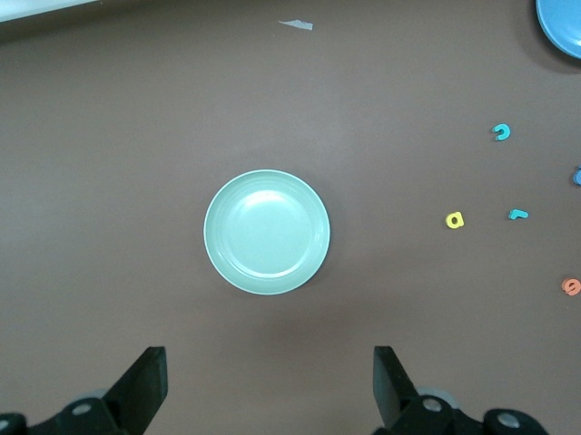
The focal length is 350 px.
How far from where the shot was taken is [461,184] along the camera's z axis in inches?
22.07

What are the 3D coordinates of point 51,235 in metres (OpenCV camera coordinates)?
(-0.406, 0.023, 0.585)

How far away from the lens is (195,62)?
21.98 inches

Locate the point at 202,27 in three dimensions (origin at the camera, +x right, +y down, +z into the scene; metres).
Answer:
(-0.144, -0.308, 0.554)

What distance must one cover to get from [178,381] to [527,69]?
2.498 feet

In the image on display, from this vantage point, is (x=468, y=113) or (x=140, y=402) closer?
(x=140, y=402)

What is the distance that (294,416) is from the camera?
593 millimetres

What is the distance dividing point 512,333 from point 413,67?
0.461 metres

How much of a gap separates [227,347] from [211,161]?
0.310 meters

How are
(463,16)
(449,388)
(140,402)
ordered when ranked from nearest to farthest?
(140,402), (463,16), (449,388)

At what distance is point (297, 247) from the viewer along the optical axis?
567 mm

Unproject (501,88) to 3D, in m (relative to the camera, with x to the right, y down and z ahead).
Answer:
(0.328, -0.210, 0.548)

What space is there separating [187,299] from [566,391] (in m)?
0.645

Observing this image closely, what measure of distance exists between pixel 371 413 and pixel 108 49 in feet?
2.425

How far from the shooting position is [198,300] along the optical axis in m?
0.585

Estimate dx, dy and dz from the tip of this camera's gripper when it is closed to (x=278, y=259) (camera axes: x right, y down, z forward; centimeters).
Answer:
(-1.4, 0.0, 40.6)

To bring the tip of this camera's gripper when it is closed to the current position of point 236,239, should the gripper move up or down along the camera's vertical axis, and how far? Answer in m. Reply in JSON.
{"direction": "up", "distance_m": 0.033}

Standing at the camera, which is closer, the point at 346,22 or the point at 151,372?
the point at 151,372

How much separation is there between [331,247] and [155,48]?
42.8 cm

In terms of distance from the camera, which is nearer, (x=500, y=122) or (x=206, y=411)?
(x=500, y=122)

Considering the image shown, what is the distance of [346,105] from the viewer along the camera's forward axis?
0.557 meters

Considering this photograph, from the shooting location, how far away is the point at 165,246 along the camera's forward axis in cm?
58.1

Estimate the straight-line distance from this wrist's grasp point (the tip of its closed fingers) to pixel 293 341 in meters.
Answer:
0.442

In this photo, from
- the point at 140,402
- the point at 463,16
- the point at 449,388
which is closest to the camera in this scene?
the point at 140,402

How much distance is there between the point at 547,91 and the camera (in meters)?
0.547

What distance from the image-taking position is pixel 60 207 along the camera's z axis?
1.907 ft

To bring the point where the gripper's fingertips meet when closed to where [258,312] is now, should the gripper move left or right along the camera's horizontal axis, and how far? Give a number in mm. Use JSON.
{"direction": "left", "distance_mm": 48}
